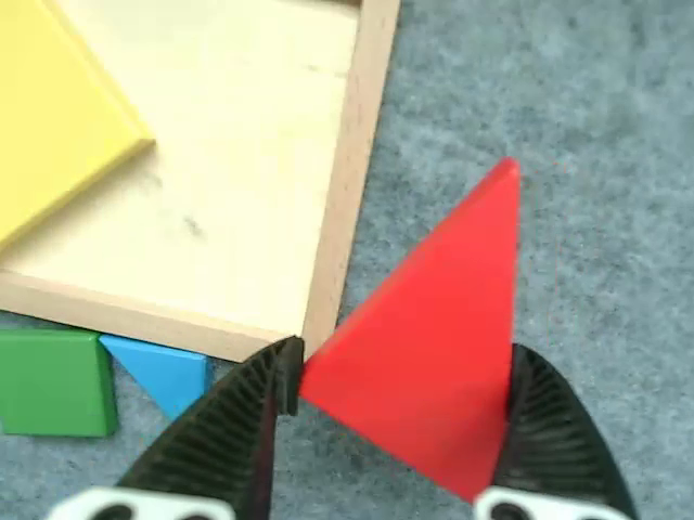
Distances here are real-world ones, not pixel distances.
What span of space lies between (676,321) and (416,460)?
0.09 m

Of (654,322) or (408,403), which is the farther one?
(654,322)

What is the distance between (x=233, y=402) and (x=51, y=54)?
0.364 ft

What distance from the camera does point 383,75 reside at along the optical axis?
13.4 centimetres

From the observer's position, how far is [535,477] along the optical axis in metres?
0.08

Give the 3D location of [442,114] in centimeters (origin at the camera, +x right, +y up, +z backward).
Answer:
(2.5, 4.2, -14.1)

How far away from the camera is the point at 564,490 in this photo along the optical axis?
7.8 cm

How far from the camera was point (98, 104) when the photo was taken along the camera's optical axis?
0.14 meters

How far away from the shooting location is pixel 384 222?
0.15 meters

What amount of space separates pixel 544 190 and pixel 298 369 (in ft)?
0.29

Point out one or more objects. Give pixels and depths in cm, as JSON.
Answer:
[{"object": "tray", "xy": [349, 183], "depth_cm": 14.3}, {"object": "green square", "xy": [55, 381], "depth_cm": 15.4}, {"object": "light blue triangle", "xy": [164, 368], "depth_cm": 15.5}, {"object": "yellow triangle", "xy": [55, 120], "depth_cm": 13.8}, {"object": "red triangle", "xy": [429, 325], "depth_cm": 11.0}]

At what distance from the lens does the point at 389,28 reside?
132 millimetres

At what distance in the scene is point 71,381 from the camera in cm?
15.4

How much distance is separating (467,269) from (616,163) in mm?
68

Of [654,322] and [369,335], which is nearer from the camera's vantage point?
[369,335]

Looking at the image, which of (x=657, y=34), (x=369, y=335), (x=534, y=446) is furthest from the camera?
(x=657, y=34)

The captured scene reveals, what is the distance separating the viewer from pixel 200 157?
14.5 cm

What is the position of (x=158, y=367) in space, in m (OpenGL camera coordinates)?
(-0.063, -0.034, -0.155)
